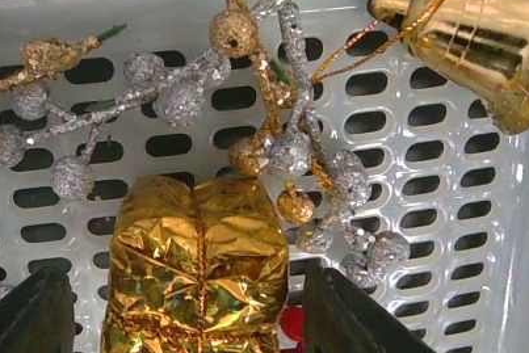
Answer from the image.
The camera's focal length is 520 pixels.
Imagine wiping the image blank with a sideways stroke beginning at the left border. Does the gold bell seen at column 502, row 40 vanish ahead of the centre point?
No
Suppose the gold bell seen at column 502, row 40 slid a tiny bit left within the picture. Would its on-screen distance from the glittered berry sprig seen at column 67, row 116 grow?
No
